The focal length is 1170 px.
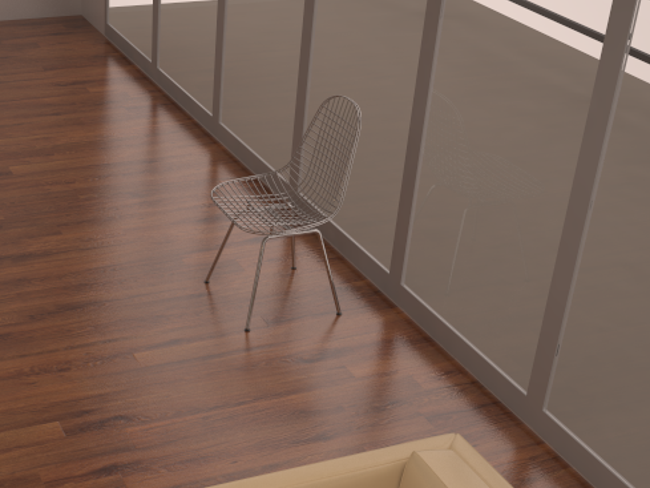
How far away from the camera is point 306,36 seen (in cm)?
570

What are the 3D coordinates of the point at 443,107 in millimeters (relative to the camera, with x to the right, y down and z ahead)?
(461, -538, 4764)

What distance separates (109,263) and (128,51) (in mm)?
3021

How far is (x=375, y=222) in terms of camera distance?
17.6 ft

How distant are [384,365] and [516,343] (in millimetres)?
579

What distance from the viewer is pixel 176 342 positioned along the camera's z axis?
4.84 m

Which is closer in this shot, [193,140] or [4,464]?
[4,464]

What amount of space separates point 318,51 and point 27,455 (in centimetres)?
250

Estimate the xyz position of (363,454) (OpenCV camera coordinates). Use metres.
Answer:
(0.10, 0.53, 2.94)

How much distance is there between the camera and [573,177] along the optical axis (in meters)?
4.13

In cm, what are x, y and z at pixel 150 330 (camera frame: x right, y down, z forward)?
(-74, 36, 490)

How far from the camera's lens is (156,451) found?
13.6 feet

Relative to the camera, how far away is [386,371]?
15.7 feet

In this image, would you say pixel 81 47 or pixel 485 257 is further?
pixel 81 47

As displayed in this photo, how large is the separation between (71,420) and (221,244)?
1.63 metres

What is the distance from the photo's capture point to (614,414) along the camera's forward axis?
4087 mm

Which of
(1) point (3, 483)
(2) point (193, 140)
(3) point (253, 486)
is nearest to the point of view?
(3) point (253, 486)

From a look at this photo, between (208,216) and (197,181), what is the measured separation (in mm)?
434

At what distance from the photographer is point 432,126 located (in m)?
4.85

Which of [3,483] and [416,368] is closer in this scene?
[3,483]

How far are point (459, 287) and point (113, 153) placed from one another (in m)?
2.56

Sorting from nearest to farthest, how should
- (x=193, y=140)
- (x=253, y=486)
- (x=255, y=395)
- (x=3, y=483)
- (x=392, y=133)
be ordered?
(x=253, y=486), (x=3, y=483), (x=255, y=395), (x=392, y=133), (x=193, y=140)

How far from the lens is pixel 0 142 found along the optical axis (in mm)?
6581
